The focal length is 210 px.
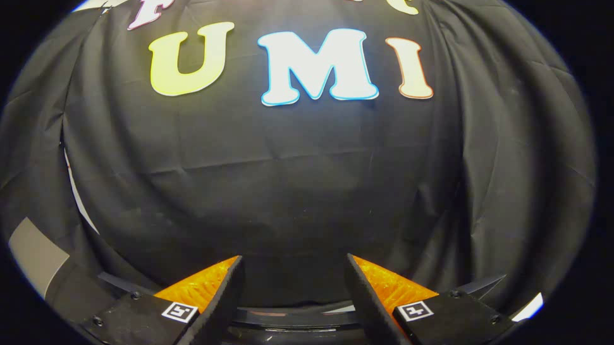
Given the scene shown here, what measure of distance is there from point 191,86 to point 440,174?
95.2 cm

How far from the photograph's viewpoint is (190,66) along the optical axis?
50.5 centimetres

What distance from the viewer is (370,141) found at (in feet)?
2.044

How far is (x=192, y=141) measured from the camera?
1.847 feet

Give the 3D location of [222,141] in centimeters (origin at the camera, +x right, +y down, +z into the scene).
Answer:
(-25.0, -11.0, 57.8)

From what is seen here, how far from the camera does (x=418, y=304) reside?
0.065 meters

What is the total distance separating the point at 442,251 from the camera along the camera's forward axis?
0.670 meters

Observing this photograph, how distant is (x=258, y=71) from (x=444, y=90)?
0.684m

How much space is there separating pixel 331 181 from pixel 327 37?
0.533 meters

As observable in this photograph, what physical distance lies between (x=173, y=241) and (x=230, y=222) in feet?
0.892

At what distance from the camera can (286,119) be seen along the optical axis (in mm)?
582

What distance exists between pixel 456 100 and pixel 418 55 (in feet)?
0.780

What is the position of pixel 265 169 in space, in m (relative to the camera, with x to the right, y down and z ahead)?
(-0.122, -0.010, 0.610)

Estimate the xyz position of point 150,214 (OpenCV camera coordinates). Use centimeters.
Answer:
(-57.3, 17.1, 58.4)

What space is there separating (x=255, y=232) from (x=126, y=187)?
526mm

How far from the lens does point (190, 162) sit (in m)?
0.574

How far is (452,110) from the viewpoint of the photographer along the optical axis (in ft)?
1.983

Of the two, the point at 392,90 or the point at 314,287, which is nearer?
the point at 392,90

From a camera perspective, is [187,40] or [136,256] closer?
[187,40]

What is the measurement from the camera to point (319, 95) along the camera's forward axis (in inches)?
22.29

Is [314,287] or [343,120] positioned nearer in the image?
[343,120]
